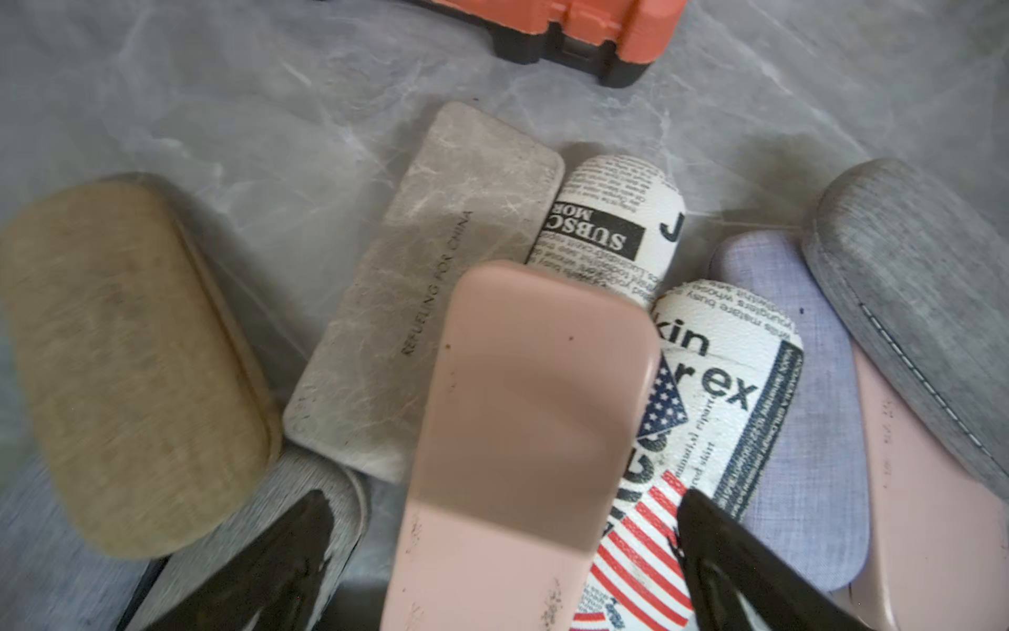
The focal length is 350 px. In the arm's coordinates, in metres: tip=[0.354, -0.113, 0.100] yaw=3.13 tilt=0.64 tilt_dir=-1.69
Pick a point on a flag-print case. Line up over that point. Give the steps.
Flag-print case: at (726, 393)
Where the gripper would land: (496, 484)
Offset right in the picture ≈ 0.089 m
Offset up in the picture ≈ 0.027 m
Picture right, in the arm's axes = (cos(yaw), sin(yaw)) = (cos(3.13), sin(3.13)) = (-1.000, 0.012)
Picture up, in the arm's axes = (-sin(yaw), cos(yaw)) = (-0.012, -1.000)
Move = offset right × picture right + offset up × picture up = 0.089 × (-1.000, 0.012) + 0.027 × (-0.012, -1.000) = (-0.089, -0.026) m
Goal = tip + move = (0.354, -0.113) + (-0.089, -0.026) = (0.265, -0.139) m
Length of the move = √((-0.089)² + (-0.026)²) = 0.093 m
Lined up already (within 0.02 m)? 0.093 ≥ 0.02, so no
